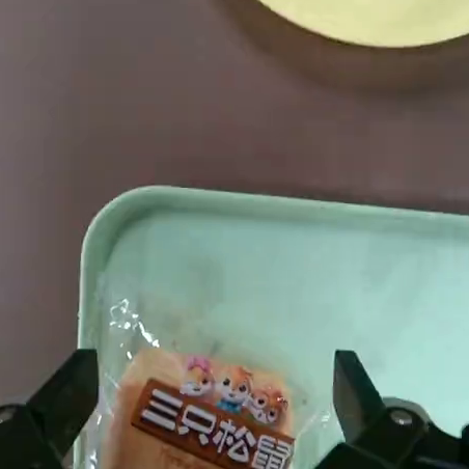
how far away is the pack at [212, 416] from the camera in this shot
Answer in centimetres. That's 15 cm.
